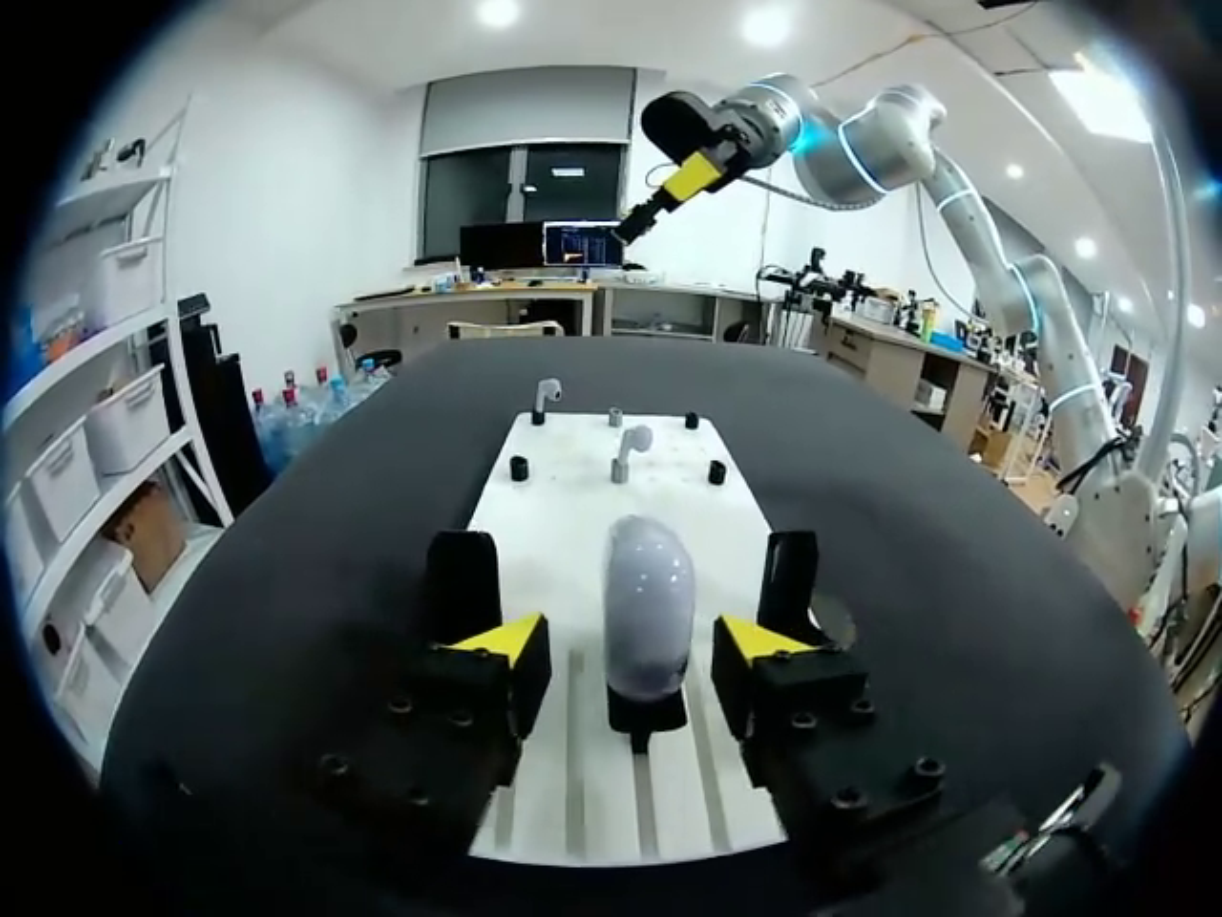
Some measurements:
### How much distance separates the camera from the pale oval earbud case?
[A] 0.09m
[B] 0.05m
[A] 0.09m

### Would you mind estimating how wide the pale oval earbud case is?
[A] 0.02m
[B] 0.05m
[A] 0.02m

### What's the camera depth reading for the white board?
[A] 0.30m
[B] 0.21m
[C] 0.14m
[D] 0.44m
[B] 0.21m

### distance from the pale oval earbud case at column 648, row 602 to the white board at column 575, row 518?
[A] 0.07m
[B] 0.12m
[B] 0.12m

